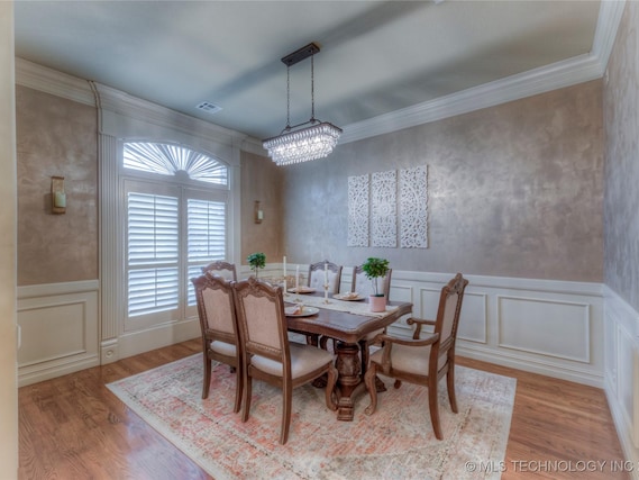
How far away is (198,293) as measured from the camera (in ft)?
8.75

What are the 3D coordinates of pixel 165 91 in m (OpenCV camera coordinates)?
(-1.71, -1.65, 3.41)

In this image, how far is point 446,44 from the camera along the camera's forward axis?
265 cm

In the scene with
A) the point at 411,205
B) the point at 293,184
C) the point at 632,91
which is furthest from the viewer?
the point at 293,184

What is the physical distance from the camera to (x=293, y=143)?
9.97ft

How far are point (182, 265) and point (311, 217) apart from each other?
205cm

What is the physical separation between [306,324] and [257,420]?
80 centimetres

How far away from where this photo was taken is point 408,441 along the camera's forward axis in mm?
2095

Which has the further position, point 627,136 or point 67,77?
point 67,77

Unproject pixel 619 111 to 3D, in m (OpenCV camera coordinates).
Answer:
(2.12, -0.91, 2.27)

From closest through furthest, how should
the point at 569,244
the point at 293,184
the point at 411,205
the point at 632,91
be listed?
the point at 632,91, the point at 569,244, the point at 411,205, the point at 293,184

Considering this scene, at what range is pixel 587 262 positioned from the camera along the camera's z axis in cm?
298

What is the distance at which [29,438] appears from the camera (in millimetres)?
2071

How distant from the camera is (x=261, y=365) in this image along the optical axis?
7.34 ft

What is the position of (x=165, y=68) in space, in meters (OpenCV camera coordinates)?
(-1.48, -1.65, 2.94)

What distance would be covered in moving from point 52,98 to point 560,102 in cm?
500

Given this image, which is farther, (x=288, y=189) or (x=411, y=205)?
(x=288, y=189)

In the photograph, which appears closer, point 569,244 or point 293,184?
point 569,244

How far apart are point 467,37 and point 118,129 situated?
365cm

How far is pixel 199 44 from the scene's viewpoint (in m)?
2.58

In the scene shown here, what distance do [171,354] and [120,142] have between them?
255cm

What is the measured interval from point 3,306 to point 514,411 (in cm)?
312

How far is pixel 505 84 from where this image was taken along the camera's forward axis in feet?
10.8
